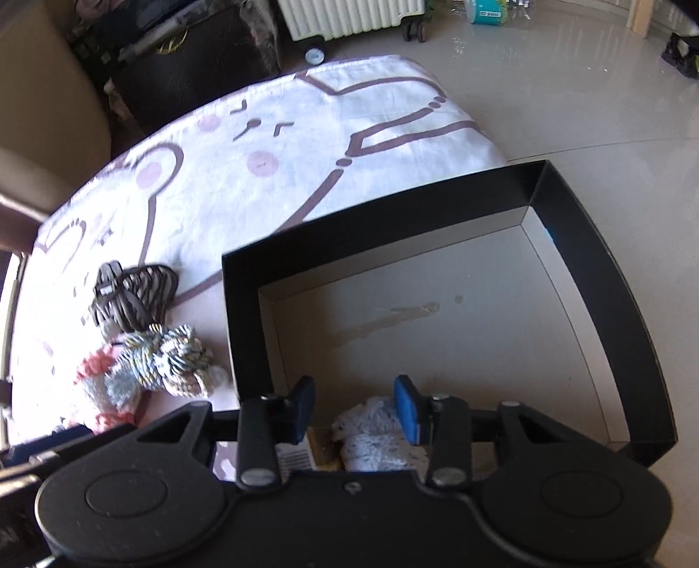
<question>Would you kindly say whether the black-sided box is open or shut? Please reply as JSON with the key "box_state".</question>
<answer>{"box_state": "open"}</answer>
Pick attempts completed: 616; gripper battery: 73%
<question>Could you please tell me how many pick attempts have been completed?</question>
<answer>616 pick attempts have been completed.</answer>
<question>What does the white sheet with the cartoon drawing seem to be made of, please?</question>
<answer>It seems to be made of fabric.</answer>
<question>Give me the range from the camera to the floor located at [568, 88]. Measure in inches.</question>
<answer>20 in, roughly.</answer>
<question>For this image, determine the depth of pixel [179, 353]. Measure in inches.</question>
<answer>I'd estimate 7 in.</answer>
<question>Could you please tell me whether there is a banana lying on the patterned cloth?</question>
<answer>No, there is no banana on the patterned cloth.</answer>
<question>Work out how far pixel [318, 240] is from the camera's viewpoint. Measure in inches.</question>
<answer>The depth is 7 in.</answer>
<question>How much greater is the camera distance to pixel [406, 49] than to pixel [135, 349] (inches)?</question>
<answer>Looks like 17 in.</answer>
